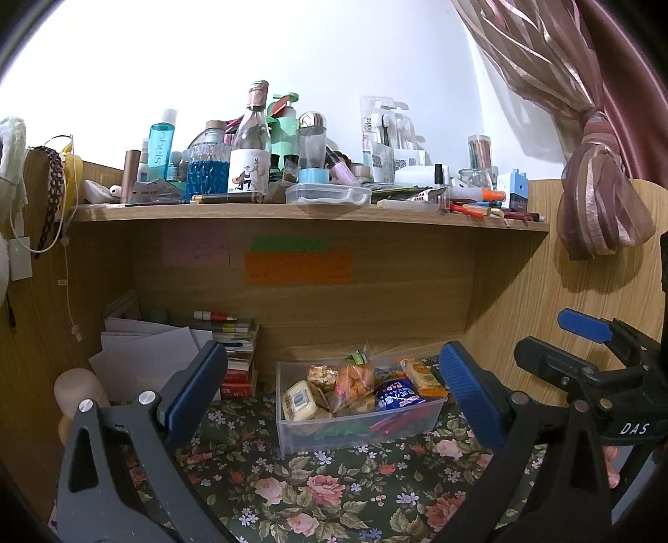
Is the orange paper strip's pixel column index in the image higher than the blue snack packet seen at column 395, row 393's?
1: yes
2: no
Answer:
2: no
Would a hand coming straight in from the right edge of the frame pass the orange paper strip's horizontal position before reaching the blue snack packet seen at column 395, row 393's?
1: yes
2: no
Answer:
2: no
